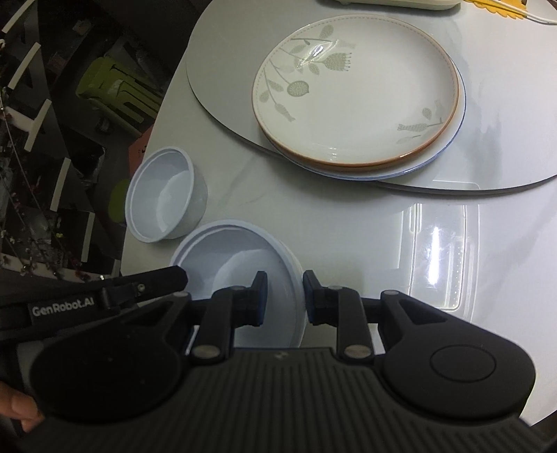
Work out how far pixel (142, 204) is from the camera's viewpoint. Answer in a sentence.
The camera is 31.1 cm from pixel (142, 204).
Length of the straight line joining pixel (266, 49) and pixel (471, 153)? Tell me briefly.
approx 28.9 cm
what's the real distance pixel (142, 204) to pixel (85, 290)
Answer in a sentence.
It's about 24.6 cm.
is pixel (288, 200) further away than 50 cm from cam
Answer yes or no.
No
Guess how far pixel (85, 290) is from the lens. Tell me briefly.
Looks like 9.0 cm.
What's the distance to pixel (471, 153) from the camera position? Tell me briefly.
Approximately 18.5 cm.
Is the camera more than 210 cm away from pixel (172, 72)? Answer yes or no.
No
